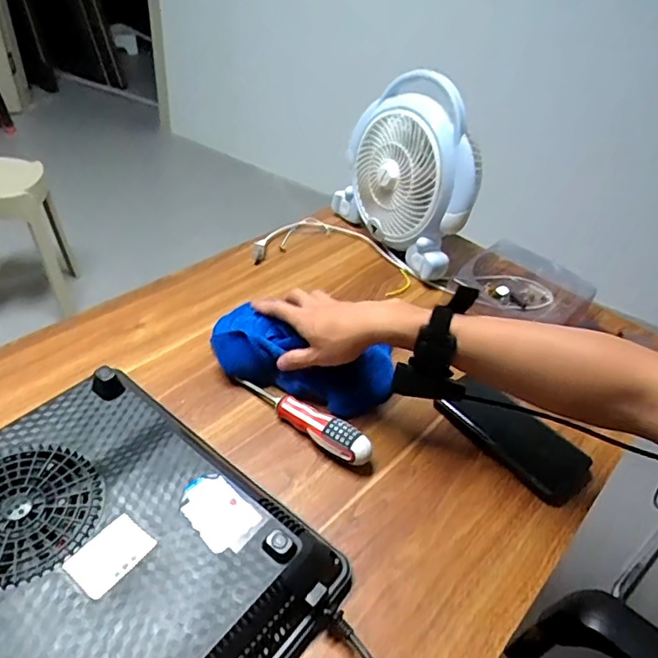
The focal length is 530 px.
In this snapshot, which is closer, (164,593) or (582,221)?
(164,593)

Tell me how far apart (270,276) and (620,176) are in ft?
1.750

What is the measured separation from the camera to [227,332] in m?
0.601

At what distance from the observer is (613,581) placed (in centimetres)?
122.4

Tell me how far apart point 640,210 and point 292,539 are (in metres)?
0.769

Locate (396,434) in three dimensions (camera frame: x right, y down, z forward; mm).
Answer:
(74, 116, 586)

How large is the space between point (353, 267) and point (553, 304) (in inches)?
12.01

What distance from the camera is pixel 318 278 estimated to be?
0.774 m

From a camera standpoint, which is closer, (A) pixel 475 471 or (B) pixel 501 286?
(A) pixel 475 471

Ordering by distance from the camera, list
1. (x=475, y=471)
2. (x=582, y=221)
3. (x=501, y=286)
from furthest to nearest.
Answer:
(x=582, y=221), (x=501, y=286), (x=475, y=471)

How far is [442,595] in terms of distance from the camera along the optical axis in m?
0.459

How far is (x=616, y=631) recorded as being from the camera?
0.536m

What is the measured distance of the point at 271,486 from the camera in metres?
0.519

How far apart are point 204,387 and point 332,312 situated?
0.564ft

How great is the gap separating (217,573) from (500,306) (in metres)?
0.550

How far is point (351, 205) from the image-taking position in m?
0.896

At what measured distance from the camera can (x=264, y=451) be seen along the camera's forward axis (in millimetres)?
549

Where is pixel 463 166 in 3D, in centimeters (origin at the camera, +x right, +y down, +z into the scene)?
(18.5, -22.4, 73.7)

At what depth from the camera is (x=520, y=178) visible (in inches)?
32.95

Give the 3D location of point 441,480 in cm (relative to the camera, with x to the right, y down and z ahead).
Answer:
(11.4, 15.3, 53.9)

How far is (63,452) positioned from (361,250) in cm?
52.1

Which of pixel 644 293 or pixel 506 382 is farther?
pixel 644 293

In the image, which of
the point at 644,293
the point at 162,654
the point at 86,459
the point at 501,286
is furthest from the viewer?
the point at 644,293
